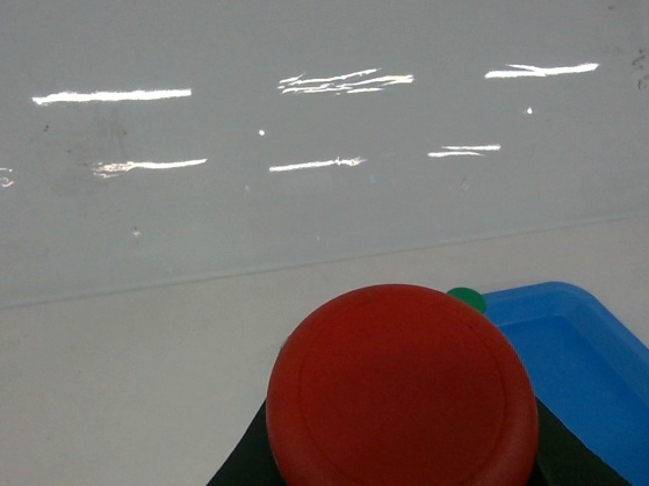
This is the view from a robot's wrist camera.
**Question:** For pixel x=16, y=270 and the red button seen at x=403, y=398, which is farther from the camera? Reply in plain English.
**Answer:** Depth comparison of pixel x=16, y=270 and the red button seen at x=403, y=398: the farther is pixel x=16, y=270.

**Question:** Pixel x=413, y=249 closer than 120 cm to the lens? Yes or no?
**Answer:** Yes.

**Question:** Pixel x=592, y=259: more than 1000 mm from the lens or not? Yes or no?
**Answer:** No.

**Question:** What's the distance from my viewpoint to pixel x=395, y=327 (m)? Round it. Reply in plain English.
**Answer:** From the lens, pixel x=395, y=327 is about 0.07 m away.

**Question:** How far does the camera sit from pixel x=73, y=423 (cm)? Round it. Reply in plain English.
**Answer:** Pixel x=73, y=423 is at a depth of 42 cm.

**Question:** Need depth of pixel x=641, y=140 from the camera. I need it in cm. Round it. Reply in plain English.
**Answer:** Pixel x=641, y=140 has a depth from the camera of 68 cm.

